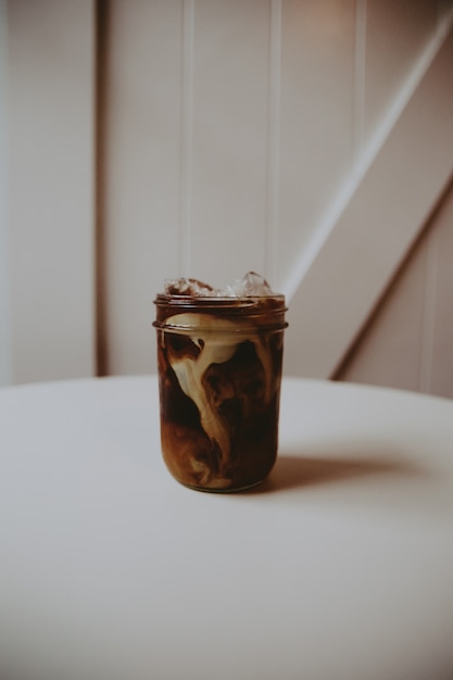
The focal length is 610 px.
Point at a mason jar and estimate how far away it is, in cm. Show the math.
Position in the image: (218, 388)
Endpoints: (218, 490), (221, 299)
Size in the image = √((221 - 218)² + (490 - 299)²) = 191 px
True size ≈ 11.2 cm
Depth = focal length × true size / size in the image = 610 × 11.2 / 191 = 35.8 cm
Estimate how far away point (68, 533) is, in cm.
31.8
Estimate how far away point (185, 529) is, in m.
0.320
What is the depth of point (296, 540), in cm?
31.2
